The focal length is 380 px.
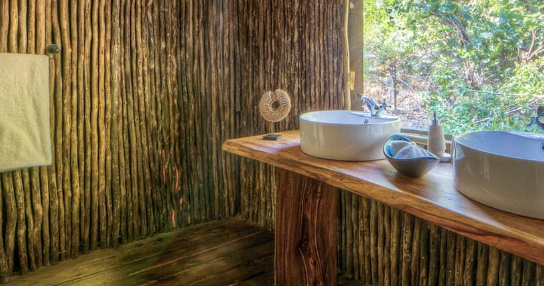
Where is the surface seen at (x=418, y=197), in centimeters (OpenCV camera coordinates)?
(54, 19, 136)

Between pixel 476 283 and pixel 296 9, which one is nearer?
pixel 476 283

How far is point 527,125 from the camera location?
2085 mm

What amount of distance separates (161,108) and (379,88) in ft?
5.80

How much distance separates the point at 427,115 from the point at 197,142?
1926mm

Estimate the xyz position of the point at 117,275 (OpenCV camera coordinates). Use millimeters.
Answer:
(-1017, 867, 2639)

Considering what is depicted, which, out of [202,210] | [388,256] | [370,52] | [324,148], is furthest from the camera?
[202,210]

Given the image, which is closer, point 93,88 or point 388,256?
point 388,256

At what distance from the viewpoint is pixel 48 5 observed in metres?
2.54

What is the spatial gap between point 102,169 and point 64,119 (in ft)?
1.49

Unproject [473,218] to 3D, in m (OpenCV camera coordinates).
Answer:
(0.64, 0.24, 1.17)

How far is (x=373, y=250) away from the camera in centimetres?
243

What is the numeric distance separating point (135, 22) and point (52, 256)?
1.80 meters

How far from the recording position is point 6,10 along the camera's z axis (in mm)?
2392

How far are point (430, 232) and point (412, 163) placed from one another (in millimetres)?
722

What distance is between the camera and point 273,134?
2535 millimetres

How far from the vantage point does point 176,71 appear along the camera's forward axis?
313cm

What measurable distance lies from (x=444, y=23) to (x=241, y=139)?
5.85ft

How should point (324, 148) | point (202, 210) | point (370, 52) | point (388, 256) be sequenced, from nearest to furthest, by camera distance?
1. point (324, 148)
2. point (388, 256)
3. point (370, 52)
4. point (202, 210)

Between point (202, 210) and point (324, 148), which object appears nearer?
point (324, 148)

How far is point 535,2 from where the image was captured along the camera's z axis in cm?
213

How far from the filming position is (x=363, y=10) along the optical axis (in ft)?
7.87

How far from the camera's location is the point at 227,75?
3336 mm
